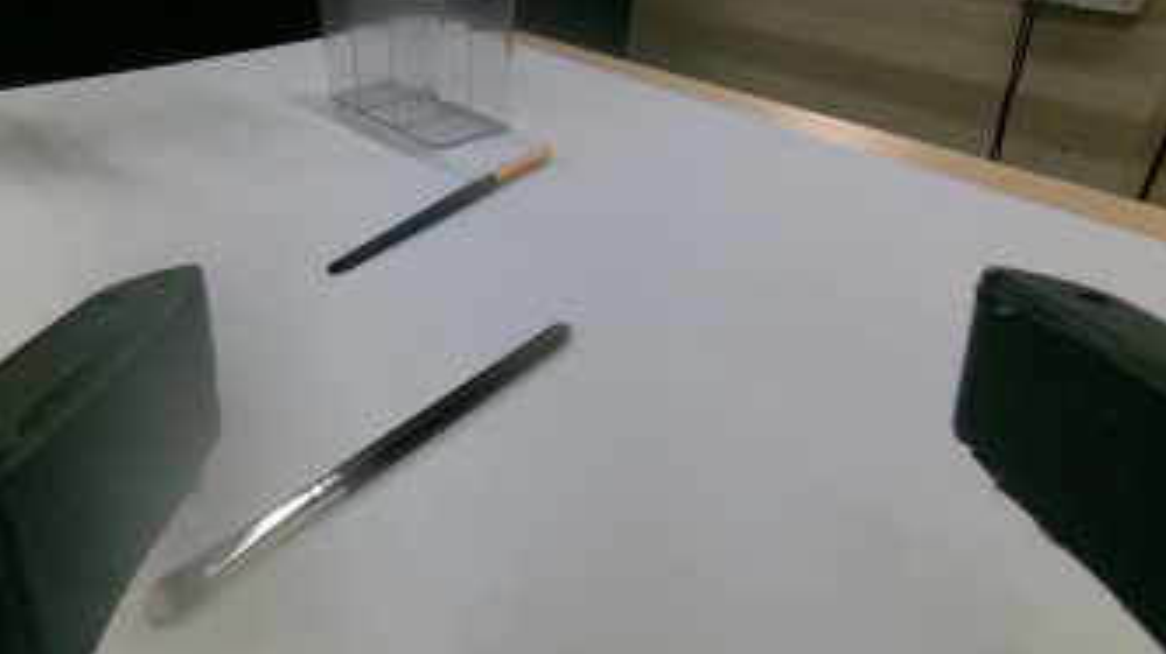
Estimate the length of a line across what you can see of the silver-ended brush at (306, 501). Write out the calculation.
Physical span ≈ 15.3 cm
Opposite edges: (149, 611), (562, 323)
Apparent span = √((562 − 149)² + (611 − 323)²) = 504 px
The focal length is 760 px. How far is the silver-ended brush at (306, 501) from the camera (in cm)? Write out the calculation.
Distance from the camera = focal length × physical span ÷ apparent span = 760 × 15.3 ÷ 504 = 23.1 cm
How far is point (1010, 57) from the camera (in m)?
1.318
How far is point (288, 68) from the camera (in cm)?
57.9
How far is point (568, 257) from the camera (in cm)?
33.1
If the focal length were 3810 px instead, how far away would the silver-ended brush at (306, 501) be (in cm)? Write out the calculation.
Distance from the camera = focal length × physical span ÷ apparent span = 3810 × 15.3 ÷ 504 = 115.7 cm
